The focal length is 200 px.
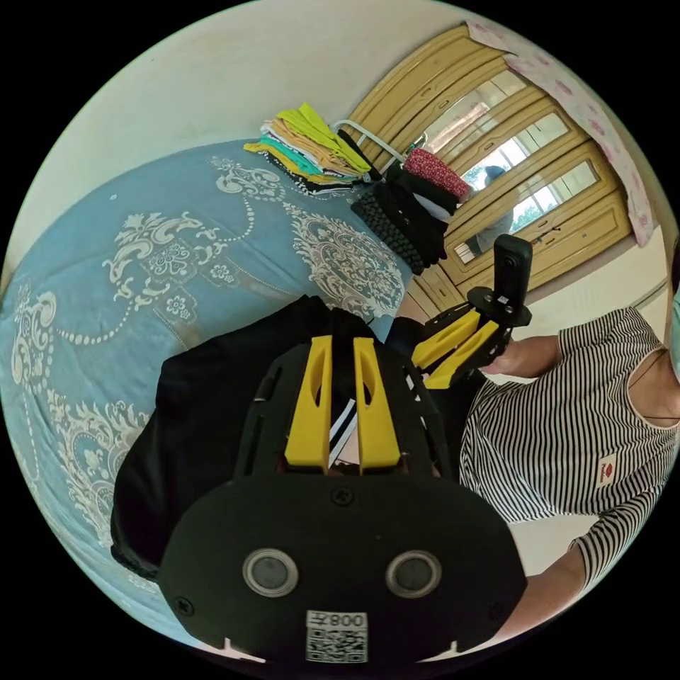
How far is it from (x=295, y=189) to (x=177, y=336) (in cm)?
67.2

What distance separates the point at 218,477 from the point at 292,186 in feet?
2.951

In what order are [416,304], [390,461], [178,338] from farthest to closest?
1. [416,304]
2. [178,338]
3. [390,461]

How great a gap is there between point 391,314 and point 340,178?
26.36 inches

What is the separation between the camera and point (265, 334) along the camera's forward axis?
0.360 meters

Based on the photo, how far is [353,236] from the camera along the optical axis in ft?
2.233

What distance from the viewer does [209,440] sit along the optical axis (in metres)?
0.254

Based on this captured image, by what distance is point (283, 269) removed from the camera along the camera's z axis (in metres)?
0.469

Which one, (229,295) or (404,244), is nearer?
(229,295)

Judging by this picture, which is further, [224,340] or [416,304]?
[416,304]

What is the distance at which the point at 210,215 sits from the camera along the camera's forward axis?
39.6 cm

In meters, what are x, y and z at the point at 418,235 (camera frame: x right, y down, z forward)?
(0.318, -0.466, 0.732)

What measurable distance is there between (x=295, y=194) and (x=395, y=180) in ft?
1.297

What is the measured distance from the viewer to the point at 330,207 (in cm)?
67.3

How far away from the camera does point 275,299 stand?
431 millimetres

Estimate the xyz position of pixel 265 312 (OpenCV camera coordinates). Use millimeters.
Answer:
(-168, -74, 409)

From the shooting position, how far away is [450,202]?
82.2 centimetres

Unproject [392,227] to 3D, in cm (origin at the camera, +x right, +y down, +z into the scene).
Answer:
(20.6, -49.5, 73.5)

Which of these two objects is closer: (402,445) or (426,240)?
(402,445)

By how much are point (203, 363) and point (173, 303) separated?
15.3 cm

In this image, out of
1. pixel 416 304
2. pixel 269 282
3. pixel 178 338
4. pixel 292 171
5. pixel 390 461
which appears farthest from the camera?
pixel 416 304

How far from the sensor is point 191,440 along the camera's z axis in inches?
9.36

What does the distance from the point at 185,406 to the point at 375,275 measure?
643 millimetres
